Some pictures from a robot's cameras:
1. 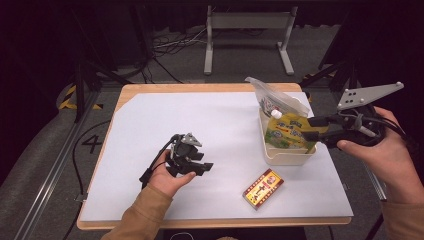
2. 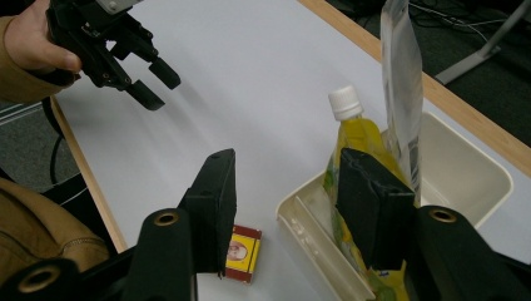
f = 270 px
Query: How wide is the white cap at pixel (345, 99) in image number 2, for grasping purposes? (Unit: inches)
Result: around 0.7 inches
